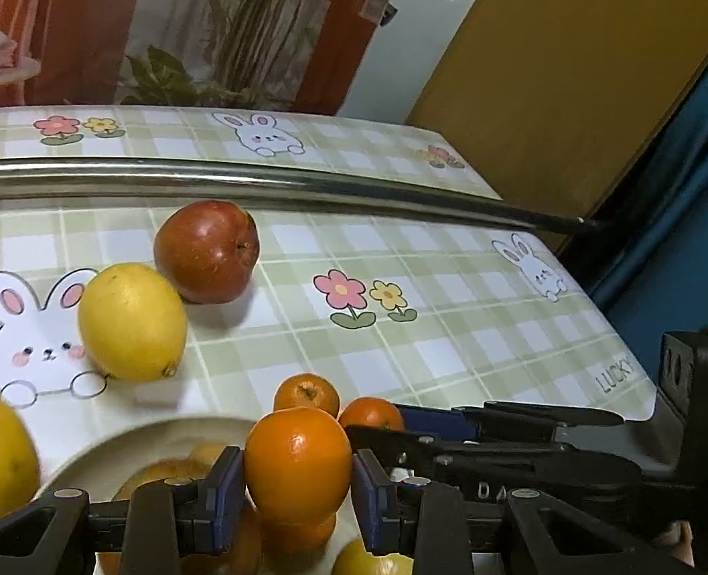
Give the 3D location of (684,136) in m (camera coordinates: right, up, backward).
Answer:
(0.474, 0.225, -0.574)

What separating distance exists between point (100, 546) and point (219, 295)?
0.644 ft

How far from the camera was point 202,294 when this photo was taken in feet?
0.871

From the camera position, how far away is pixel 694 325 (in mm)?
513

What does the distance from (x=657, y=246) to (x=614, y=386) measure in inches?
11.29

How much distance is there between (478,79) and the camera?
659 mm

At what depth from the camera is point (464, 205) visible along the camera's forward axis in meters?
0.507

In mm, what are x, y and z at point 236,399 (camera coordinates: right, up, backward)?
(-63, -59, -257)

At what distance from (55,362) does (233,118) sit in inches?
13.53

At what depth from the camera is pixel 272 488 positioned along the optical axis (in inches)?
4.96

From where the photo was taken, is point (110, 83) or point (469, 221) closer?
point (469, 221)

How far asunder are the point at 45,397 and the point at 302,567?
0.147 meters

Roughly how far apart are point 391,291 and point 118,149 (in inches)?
9.79

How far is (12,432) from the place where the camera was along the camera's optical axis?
146mm

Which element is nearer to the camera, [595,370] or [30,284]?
[30,284]

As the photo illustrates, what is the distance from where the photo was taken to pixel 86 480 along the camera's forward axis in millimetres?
170

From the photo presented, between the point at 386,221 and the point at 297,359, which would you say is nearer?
the point at 297,359

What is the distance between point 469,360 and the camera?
0.368 metres

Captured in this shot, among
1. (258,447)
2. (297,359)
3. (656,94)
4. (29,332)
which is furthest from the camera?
(656,94)

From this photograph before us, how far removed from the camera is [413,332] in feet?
1.188

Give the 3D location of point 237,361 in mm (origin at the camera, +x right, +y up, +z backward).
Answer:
(-66, -42, -275)

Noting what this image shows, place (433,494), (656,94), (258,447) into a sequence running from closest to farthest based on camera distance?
(433,494)
(258,447)
(656,94)

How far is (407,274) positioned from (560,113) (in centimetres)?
41.1
